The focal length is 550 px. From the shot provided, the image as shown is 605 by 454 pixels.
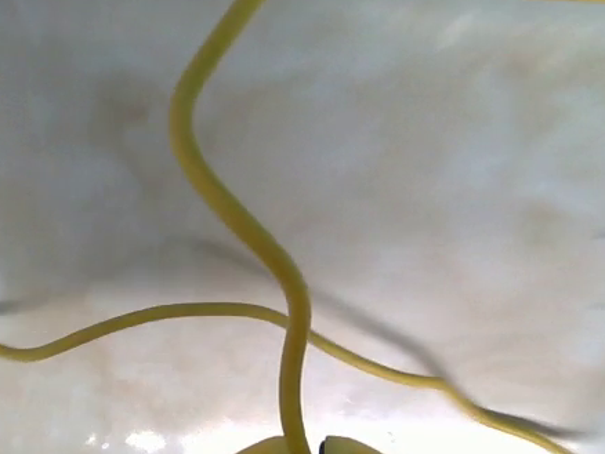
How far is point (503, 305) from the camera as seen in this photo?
142mm

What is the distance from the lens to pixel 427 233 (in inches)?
5.42

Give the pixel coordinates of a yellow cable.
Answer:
(234,218)

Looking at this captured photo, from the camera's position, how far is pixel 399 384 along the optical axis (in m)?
0.142

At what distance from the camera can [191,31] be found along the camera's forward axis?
0.420 ft

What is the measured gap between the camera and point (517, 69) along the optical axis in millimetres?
134

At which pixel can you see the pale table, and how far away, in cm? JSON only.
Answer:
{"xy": [533, 171], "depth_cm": 13.8}

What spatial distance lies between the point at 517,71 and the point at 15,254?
0.426 feet

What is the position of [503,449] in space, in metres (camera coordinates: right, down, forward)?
(0.056, 0.062, 0.147)

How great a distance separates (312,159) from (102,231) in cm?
5.4

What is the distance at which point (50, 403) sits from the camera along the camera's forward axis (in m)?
0.137

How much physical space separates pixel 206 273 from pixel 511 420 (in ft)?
0.303

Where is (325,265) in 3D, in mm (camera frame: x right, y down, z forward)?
(6, 10, 137)

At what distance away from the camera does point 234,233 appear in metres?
0.134

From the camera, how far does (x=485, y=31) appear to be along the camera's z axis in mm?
133
